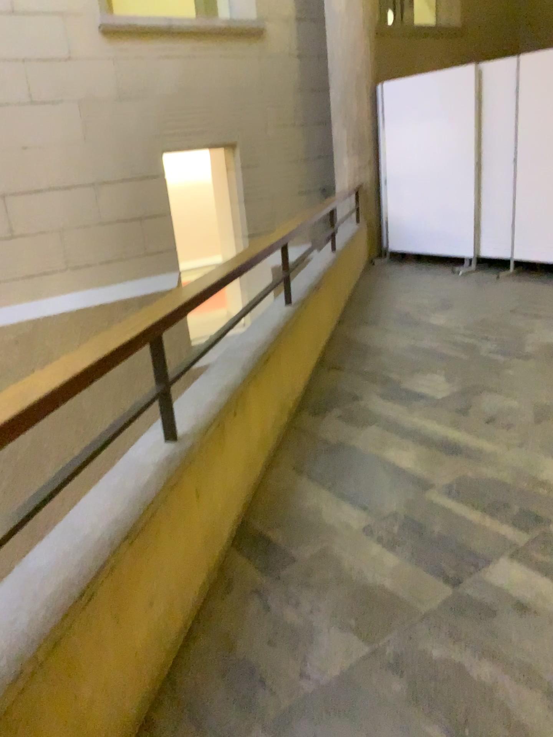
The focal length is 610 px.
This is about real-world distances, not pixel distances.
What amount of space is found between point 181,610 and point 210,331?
4.85 ft

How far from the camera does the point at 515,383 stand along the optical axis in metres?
3.51

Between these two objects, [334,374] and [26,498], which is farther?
[334,374]

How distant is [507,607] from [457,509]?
534mm

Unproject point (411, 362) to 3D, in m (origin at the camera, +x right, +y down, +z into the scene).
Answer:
(0.89, 0.02, 3.99)

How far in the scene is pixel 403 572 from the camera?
80.5 inches

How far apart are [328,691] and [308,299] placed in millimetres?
2645

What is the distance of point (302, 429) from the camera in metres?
3.19

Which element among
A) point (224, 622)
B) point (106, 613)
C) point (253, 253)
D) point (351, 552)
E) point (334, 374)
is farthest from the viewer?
point (334, 374)

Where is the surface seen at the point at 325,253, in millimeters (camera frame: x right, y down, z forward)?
(384, -818, 4691)

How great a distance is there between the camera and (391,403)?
340 centimetres

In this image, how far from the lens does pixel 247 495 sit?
2.55 metres

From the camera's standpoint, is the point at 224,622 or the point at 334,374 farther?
the point at 334,374

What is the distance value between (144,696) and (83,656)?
1.22ft

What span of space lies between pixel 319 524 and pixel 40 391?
1365 millimetres

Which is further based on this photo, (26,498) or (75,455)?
(75,455)

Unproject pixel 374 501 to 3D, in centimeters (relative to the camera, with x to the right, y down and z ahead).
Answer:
(40, 57, 248)

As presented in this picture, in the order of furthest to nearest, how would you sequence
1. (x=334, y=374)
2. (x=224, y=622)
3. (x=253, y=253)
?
1. (x=334, y=374)
2. (x=253, y=253)
3. (x=224, y=622)

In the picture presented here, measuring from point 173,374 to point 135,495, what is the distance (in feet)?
1.98

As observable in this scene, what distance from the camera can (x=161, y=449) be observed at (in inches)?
79.2

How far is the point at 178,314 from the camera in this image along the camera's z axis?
2012 millimetres

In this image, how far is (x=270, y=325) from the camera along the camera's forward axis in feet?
10.9

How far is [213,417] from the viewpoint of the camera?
2209mm
